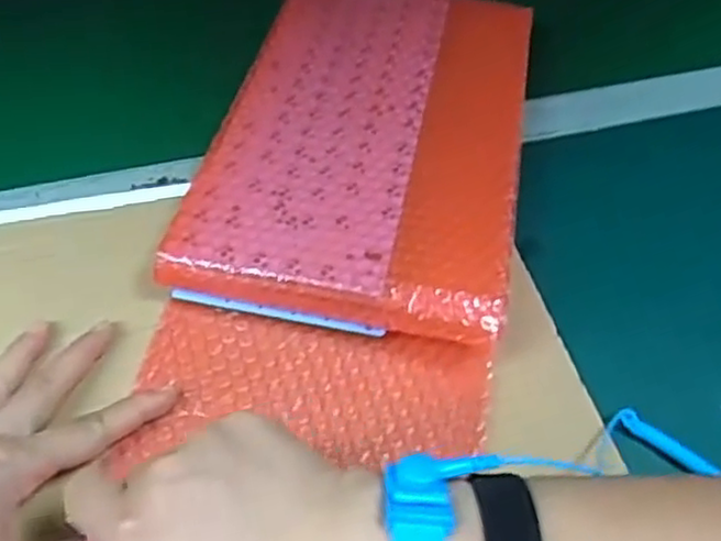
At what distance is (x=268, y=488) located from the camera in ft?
0.94

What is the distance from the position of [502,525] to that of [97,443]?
7.65 inches

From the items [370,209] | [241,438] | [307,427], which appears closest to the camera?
[241,438]

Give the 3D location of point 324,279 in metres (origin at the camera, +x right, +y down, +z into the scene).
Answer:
(-0.019, 0.005, 0.410)

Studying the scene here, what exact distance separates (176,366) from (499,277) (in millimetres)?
181

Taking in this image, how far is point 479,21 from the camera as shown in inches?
22.81

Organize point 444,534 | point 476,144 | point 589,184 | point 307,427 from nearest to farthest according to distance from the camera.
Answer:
point 444,534
point 307,427
point 476,144
point 589,184

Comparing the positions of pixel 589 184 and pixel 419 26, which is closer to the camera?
pixel 419 26

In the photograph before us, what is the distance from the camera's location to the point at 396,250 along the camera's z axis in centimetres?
42.3

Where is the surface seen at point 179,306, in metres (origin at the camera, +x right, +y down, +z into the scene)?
(-0.103, 0.020, 0.434)

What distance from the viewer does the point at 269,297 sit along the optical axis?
41.4cm

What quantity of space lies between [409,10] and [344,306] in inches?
11.09

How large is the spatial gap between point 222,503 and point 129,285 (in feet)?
0.65

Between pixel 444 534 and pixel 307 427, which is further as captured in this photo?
pixel 307 427

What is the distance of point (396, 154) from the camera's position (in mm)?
475

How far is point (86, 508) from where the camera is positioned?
0.30 metres

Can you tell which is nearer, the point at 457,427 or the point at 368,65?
the point at 457,427

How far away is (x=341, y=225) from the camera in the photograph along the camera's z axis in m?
0.43

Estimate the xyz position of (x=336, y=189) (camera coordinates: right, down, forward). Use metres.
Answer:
(-0.014, -0.048, 0.452)

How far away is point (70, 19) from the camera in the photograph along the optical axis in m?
0.92

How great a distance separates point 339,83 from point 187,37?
0.57m

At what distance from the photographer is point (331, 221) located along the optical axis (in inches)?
17.22

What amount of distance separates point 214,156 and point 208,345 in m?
0.12
